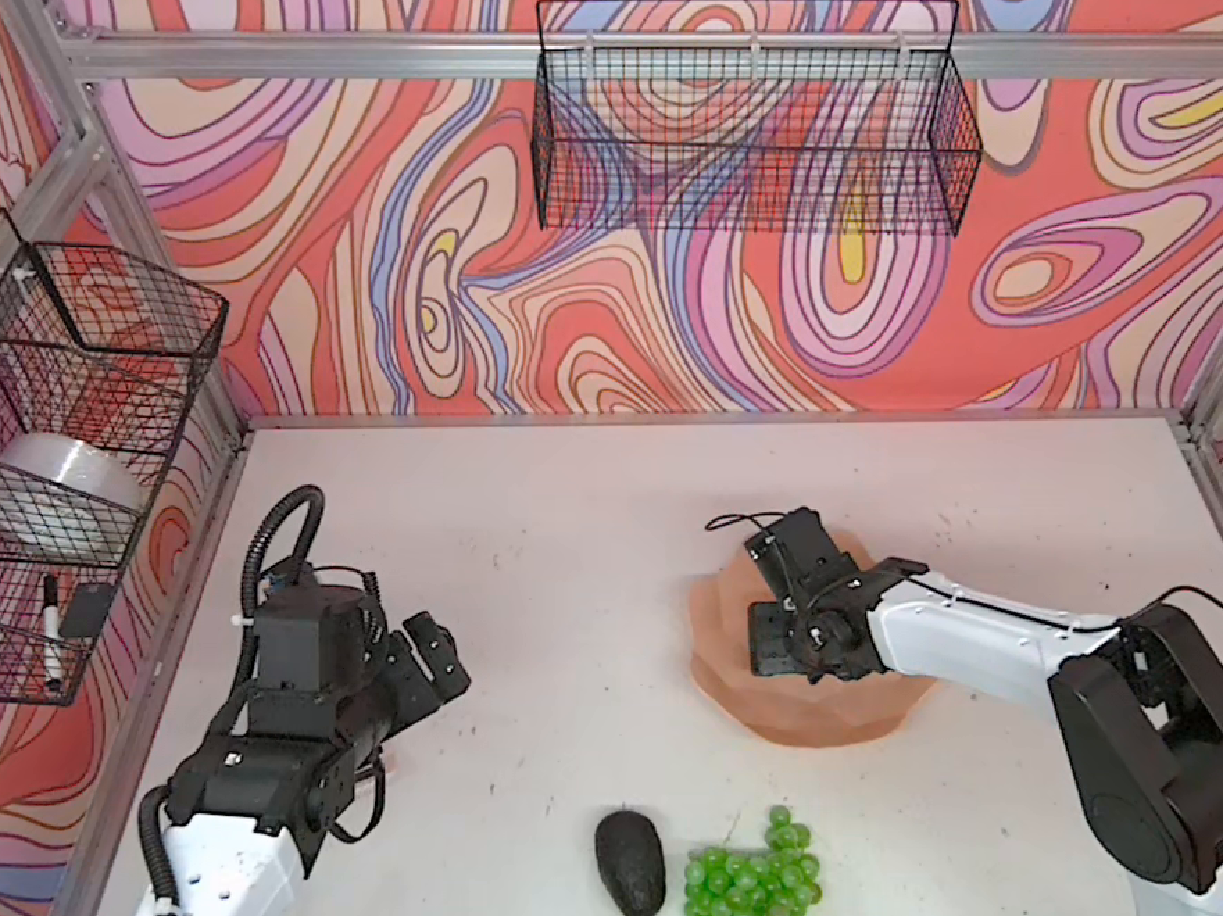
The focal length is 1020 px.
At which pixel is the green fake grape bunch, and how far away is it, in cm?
(736, 900), 80.5 cm
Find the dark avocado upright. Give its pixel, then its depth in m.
(630, 858), 0.840 m
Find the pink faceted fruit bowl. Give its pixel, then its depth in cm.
(794, 708), 99.1 cm
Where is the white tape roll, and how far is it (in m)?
(85, 479), 0.737 m
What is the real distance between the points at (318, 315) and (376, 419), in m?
0.164
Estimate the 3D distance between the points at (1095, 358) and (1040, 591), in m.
0.333
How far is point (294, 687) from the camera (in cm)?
59.7
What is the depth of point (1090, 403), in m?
1.290
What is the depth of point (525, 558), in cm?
110.9
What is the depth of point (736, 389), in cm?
125.9
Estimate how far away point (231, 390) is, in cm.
122.3
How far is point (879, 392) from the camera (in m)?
1.257
